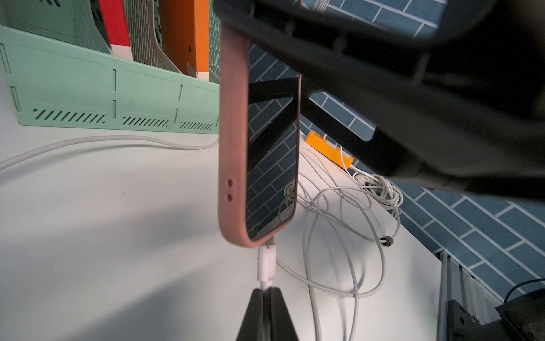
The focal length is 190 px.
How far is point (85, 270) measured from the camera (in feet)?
0.461

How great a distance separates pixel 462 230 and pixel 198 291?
24.58 inches

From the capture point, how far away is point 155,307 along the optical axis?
0.146m

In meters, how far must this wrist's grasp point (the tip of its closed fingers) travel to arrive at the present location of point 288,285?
0.136

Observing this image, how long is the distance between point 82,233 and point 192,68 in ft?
0.822

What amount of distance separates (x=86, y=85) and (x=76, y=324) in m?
0.208

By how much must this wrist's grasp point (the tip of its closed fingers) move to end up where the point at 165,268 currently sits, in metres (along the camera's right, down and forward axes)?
(-0.089, 0.020, 0.072)

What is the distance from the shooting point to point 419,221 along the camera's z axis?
0.525 m

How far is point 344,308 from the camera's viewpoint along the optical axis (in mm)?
231

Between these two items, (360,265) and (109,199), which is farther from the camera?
(360,265)

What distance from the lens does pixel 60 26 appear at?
32.1 cm

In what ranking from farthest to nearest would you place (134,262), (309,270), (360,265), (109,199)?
1. (360,265)
2. (309,270)
3. (109,199)
4. (134,262)

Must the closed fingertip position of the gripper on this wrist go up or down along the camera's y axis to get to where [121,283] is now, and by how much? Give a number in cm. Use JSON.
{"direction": "down", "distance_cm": 2.2}

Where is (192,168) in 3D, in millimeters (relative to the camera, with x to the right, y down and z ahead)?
(-104, -18, 268)

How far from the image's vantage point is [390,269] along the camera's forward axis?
33.2 cm

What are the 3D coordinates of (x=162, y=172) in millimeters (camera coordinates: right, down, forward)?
(-130, -12, 238)

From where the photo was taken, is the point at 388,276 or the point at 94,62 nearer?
the point at 94,62

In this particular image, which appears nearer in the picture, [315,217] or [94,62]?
[94,62]

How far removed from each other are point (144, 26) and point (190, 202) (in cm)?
30.7

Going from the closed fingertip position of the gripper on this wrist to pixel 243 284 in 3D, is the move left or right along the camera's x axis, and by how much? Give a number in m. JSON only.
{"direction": "left", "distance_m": 0.023}

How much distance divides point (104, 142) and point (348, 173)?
0.535m

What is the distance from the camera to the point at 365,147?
9.7cm

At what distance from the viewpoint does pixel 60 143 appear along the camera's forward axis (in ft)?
0.646

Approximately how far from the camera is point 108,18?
205mm

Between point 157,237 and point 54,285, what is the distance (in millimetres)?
68

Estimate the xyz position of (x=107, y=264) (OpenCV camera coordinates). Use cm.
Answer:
(-12.5, 6.0, 14.9)

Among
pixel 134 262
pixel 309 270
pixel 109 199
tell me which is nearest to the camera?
pixel 134 262
